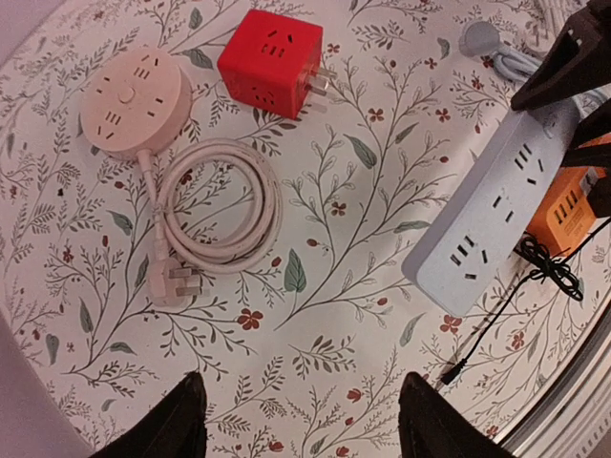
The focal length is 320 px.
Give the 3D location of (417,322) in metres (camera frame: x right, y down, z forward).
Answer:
(0.092, 0.078, 0.241)

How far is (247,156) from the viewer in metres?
0.242

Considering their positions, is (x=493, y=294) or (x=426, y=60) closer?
(x=493, y=294)

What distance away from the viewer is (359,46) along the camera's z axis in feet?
0.871

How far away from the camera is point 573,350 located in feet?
0.774

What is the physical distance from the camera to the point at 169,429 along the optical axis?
0.063 meters

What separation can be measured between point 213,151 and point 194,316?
131mm

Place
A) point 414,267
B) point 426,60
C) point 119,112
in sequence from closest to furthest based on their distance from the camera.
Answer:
point 414,267, point 119,112, point 426,60

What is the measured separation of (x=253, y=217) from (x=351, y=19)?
0.211 metres

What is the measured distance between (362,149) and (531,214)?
140mm

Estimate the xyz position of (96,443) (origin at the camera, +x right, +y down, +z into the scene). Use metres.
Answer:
(-0.205, 0.218, 0.228)

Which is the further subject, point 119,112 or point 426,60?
point 426,60

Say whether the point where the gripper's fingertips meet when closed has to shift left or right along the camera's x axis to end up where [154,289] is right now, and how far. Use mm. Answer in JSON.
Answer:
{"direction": "left", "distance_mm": 105}

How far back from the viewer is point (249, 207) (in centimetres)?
25.0

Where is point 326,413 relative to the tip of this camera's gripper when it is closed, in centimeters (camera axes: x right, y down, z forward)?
(1.9, 10.1, 14.1)

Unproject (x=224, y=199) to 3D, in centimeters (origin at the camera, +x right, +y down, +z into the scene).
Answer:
(-6.1, -1.9, 25.1)

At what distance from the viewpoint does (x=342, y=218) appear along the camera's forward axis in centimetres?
25.0

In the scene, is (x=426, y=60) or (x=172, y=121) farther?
(x=426, y=60)

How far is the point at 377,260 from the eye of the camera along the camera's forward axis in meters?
0.246

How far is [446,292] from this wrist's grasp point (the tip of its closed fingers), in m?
0.099

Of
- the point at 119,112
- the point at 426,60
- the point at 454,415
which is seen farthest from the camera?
the point at 426,60

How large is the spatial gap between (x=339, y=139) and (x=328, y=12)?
13.7 cm

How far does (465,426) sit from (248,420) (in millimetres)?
223

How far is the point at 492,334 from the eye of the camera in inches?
9.42

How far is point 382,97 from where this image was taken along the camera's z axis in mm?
260

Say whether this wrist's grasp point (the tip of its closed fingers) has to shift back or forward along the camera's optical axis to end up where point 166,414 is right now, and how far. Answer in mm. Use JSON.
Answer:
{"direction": "back", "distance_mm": 26}

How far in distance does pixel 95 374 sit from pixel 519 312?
1.280 feet
